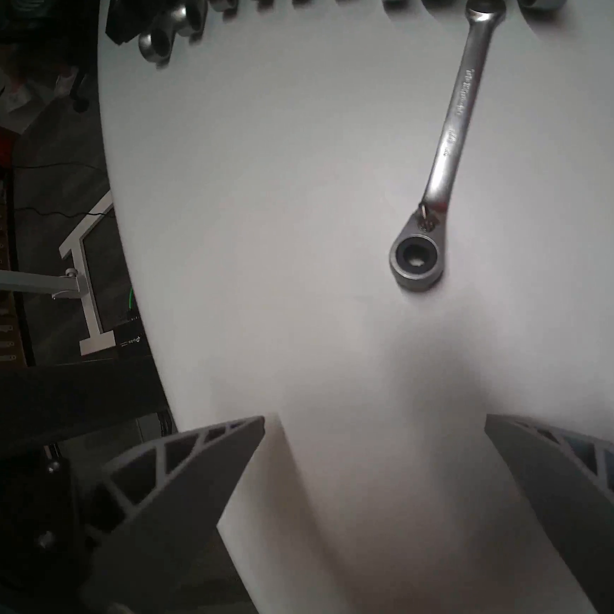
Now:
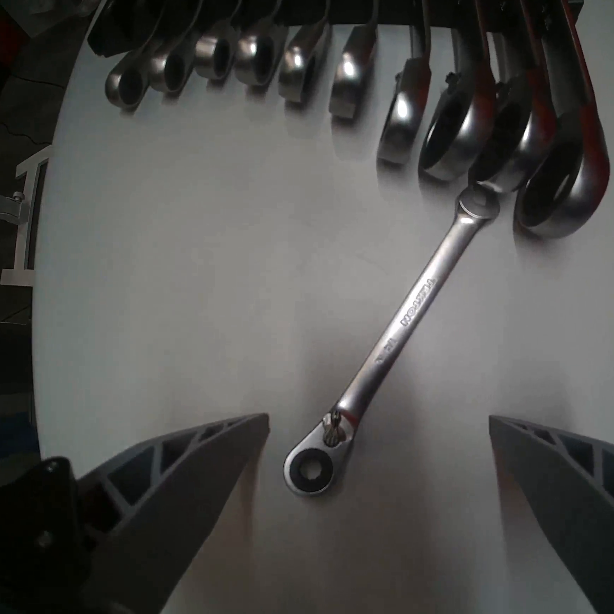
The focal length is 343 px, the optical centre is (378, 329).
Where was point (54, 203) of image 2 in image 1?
[121, 156]
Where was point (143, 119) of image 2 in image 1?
[178, 64]
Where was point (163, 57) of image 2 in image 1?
[181, 7]
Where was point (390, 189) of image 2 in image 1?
[404, 23]
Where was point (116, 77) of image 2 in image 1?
[146, 38]
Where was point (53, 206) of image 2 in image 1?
[121, 159]
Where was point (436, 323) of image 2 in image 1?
[487, 108]
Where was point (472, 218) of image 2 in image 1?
[485, 16]
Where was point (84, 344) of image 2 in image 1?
[181, 249]
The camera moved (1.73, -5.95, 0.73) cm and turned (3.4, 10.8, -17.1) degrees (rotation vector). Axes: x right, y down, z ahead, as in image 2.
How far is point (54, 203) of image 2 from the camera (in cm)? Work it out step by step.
In image 1: (121, 156)
Lens distortion: too large to triangulate
Depth: about 12.3 cm
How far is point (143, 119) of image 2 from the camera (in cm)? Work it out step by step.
In image 1: (178, 64)
Lens distortion: too large to triangulate
Depth: about 12.6 cm
